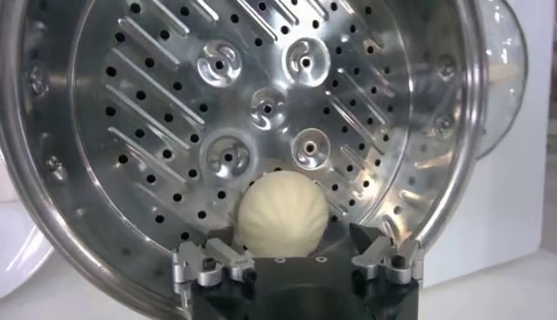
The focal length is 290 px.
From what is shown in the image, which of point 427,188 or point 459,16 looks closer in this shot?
point 459,16

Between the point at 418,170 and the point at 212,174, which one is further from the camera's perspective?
the point at 418,170

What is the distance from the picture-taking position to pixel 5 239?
0.32m

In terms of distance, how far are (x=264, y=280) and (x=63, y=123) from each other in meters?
0.16

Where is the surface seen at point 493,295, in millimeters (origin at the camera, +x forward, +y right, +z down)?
(463, 348, 212)

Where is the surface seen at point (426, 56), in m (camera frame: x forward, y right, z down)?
(0.245, 0.125, -0.094)

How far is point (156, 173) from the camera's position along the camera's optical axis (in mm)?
224

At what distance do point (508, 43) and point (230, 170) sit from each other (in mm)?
531

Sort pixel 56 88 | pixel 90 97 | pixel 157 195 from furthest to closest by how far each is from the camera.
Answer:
1. pixel 157 195
2. pixel 90 97
3. pixel 56 88

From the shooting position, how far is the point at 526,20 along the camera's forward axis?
0.48 m

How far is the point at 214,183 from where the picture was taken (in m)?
0.23

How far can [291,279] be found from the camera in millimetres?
147

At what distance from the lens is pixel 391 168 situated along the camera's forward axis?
0.28 metres

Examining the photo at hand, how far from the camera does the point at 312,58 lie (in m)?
0.24

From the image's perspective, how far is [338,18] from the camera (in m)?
0.24

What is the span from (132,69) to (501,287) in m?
0.62

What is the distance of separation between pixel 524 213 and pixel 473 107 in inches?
19.16
